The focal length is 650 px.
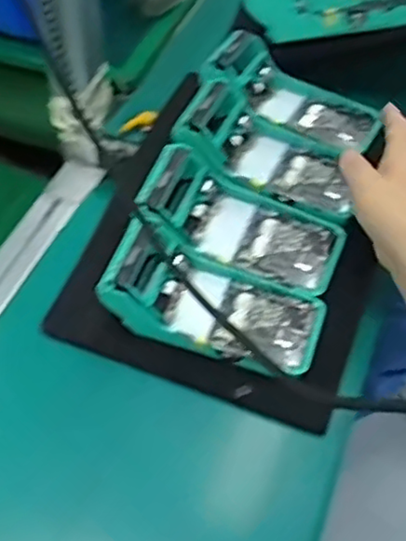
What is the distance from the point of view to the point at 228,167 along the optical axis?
1.928ft

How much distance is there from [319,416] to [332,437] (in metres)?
0.018

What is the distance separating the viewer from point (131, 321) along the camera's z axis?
20.38 inches

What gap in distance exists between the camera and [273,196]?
1.898ft

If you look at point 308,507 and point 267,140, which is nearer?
point 308,507

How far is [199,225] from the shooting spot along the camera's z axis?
58.1cm

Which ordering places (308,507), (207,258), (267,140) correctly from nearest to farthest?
(308,507)
(207,258)
(267,140)

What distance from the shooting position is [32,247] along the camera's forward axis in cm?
61.8

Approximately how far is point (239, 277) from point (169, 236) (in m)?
0.069

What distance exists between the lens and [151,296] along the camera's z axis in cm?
49.6

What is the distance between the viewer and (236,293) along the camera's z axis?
1.786 ft

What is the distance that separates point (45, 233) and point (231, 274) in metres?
0.203

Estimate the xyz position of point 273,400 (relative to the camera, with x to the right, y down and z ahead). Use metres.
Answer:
(0.054, 0.101, 0.501)

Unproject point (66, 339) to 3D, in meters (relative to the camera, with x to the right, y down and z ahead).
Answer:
(-0.115, 0.058, 0.538)

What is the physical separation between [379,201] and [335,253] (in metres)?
0.071

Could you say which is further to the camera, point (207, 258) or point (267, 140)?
point (267, 140)

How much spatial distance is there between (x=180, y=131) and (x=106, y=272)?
15.4cm

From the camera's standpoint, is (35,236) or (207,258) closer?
(207,258)

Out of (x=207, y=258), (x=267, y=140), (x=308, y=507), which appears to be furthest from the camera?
(x=267, y=140)

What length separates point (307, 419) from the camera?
0.496 meters

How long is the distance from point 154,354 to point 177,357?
2.0 cm

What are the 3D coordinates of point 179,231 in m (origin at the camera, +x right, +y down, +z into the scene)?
(-0.021, -0.033, 0.545)

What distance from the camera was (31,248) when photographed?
616 millimetres
